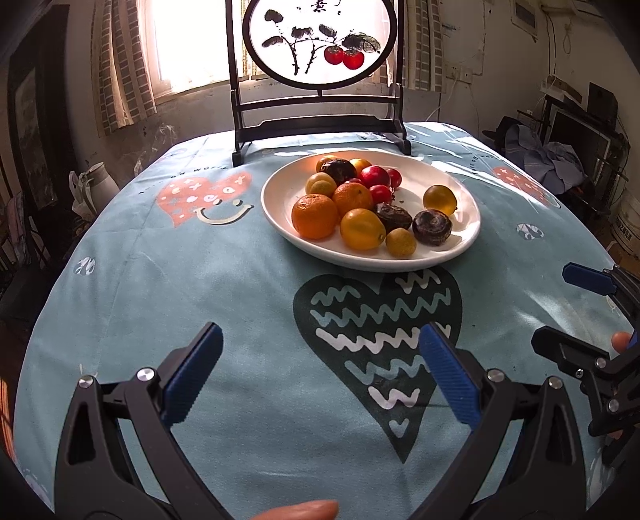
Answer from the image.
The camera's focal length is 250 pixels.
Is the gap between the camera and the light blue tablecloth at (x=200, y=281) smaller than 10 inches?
Yes
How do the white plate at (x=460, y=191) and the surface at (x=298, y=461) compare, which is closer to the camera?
The surface at (x=298, y=461)
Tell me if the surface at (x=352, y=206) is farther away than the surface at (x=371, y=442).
Yes
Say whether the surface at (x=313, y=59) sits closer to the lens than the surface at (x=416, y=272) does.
No
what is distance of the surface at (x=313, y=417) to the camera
Approx. 5.2 inches
